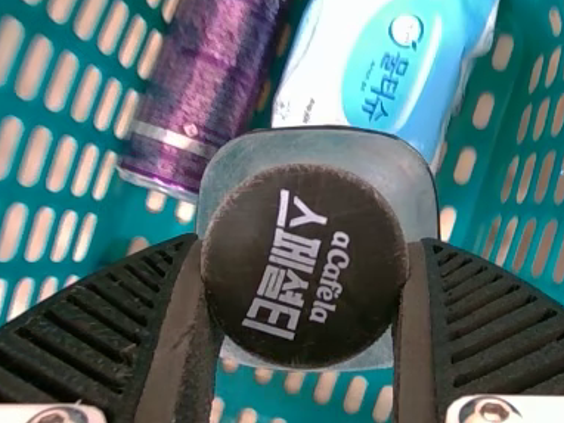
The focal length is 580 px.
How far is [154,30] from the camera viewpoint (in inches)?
11.83

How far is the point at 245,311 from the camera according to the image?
0.110m

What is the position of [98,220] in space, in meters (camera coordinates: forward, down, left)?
(0.313, 0.005, 0.095)

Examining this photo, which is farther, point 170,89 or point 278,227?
point 170,89

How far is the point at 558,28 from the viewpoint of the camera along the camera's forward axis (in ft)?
0.931

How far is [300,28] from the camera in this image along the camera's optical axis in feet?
0.967

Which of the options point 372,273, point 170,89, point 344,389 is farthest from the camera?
point 344,389

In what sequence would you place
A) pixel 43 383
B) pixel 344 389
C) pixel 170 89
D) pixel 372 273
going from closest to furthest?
pixel 43 383 < pixel 372 273 < pixel 170 89 < pixel 344 389

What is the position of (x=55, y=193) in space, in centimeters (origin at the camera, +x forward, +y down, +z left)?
(27.3, -0.8, 10.2)

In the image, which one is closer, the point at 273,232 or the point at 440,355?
the point at 440,355

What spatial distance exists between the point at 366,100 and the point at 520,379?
22.7 centimetres

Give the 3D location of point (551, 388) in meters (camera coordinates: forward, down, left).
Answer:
(0.077, 0.025, -0.038)

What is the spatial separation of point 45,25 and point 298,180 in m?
0.168

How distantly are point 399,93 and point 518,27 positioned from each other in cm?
9.3

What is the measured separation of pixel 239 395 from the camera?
33.3cm

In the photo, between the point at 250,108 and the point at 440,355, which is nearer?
the point at 440,355

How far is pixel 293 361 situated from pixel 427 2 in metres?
0.234

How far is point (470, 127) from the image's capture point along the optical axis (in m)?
0.327

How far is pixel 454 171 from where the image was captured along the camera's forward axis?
32.8 cm

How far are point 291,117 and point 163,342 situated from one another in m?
0.209

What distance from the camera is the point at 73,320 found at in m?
0.098

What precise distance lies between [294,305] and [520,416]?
5.1 centimetres

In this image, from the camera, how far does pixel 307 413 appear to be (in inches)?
12.97
